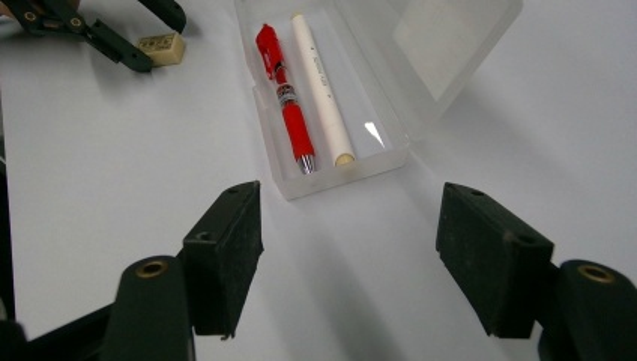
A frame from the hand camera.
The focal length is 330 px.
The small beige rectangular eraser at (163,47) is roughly 29 millimeters across.
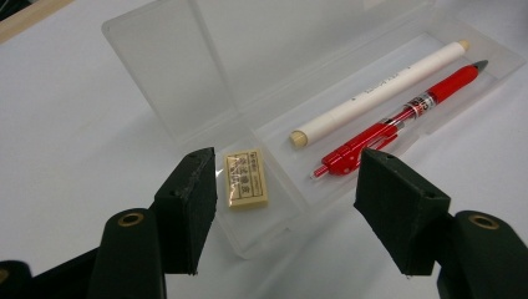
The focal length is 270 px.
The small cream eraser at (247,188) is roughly 22 millimeters across.
